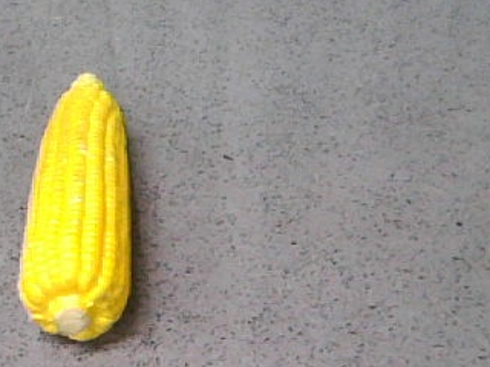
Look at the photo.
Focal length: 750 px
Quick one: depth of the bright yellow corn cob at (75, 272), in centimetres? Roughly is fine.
31 centimetres.

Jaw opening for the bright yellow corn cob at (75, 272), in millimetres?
46 millimetres.

